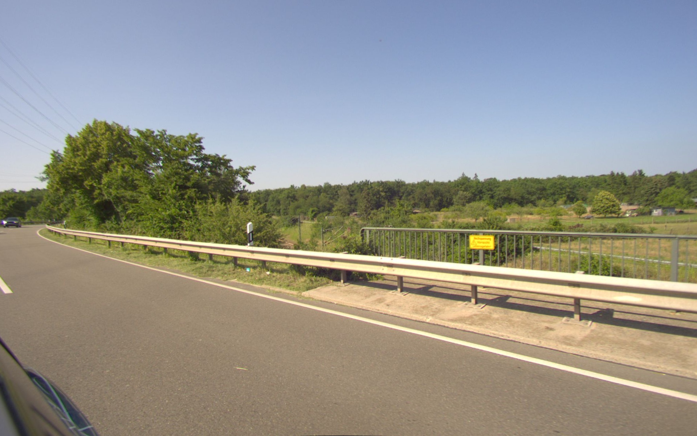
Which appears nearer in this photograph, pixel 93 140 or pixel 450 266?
pixel 450 266

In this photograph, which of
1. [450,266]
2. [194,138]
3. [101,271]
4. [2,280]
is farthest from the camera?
[194,138]

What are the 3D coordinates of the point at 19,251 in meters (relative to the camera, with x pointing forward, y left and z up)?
(15.89, 14.18, -1.51)

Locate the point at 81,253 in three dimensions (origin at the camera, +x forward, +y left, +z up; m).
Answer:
(15.60, 11.25, -1.51)

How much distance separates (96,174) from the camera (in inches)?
1148

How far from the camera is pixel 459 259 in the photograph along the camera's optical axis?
6.42 meters

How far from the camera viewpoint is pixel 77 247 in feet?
60.4

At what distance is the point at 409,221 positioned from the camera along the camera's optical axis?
76.7m

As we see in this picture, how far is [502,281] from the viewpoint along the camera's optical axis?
4708 cm

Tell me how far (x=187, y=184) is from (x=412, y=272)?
4584 cm

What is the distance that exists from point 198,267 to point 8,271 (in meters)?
5.32

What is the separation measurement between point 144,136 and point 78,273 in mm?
16332

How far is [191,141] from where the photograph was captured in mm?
23566

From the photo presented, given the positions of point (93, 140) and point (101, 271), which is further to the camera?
point (93, 140)

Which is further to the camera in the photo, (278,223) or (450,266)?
(278,223)

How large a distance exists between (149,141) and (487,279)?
1697 inches

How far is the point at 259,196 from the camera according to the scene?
55.0 metres

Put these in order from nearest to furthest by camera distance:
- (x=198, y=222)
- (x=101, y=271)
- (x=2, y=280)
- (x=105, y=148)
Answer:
1. (x=2, y=280)
2. (x=101, y=271)
3. (x=198, y=222)
4. (x=105, y=148)

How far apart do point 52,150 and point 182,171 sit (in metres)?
14.7

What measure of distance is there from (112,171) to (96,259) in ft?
69.8

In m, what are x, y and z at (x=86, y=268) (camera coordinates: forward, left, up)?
(10.72, 7.58, -1.48)

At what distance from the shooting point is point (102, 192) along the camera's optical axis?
2903cm

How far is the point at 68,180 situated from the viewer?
28.8m
